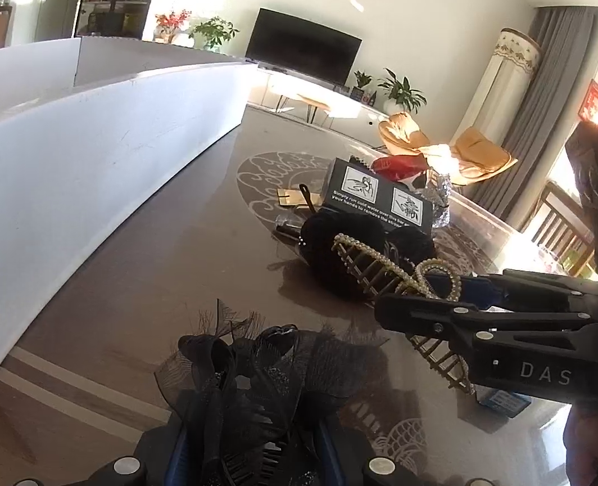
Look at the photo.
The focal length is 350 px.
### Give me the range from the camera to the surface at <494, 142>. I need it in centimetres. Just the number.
252.1

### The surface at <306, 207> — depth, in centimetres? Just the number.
32.4

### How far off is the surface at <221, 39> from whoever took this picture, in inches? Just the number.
104.7

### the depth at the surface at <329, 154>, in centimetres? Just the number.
52.5

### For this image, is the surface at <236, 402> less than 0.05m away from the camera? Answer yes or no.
No.

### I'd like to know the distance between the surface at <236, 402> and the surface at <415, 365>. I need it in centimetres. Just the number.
14.5

